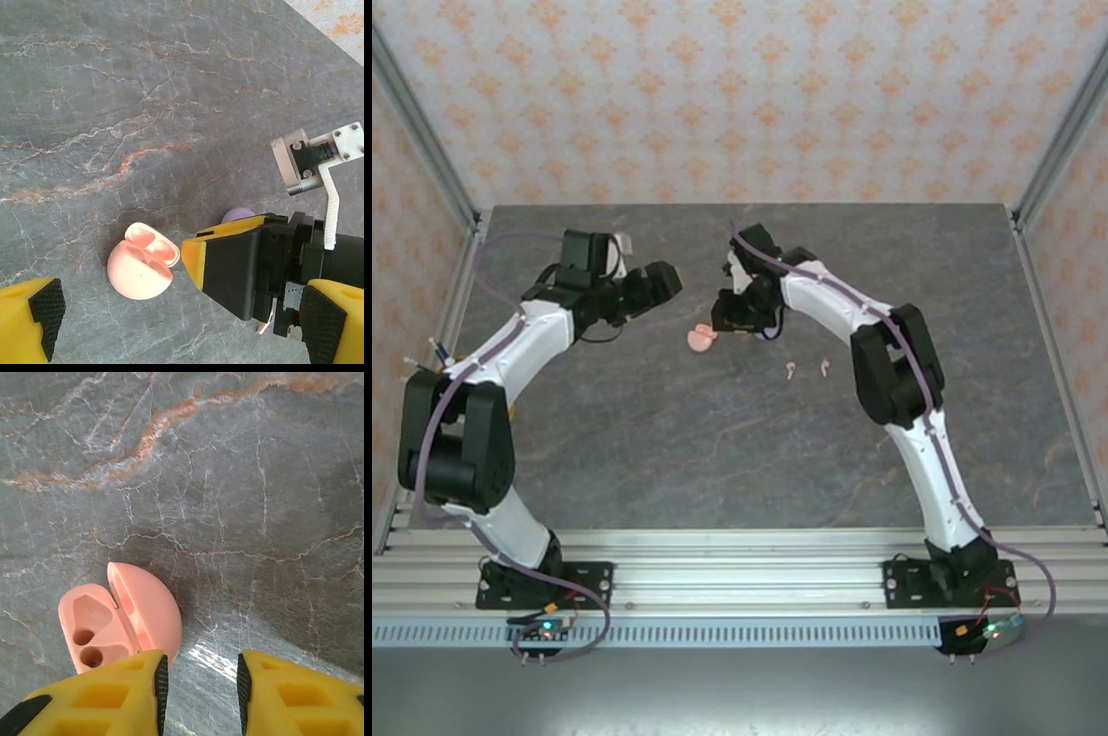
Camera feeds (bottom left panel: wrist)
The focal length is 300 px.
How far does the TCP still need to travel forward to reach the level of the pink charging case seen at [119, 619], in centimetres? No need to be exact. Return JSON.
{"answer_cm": 2}

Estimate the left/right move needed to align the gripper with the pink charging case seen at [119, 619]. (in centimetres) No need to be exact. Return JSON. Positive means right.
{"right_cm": -3}

